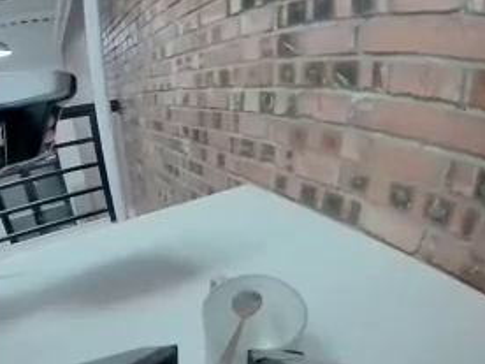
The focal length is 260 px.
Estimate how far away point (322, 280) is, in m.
0.351
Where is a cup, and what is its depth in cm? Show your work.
Position in the image: (269, 313)
Endpoints: (202, 324), (306, 324)
Size in pixels = 306 - 202 = 104 px
Physical size ~ 7.7 cm
Distance from the camera = focal length * physical size / size in pixels = 260 * 7.7 / 104 = 19.2 cm
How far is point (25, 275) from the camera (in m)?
0.389
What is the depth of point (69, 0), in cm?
296.4
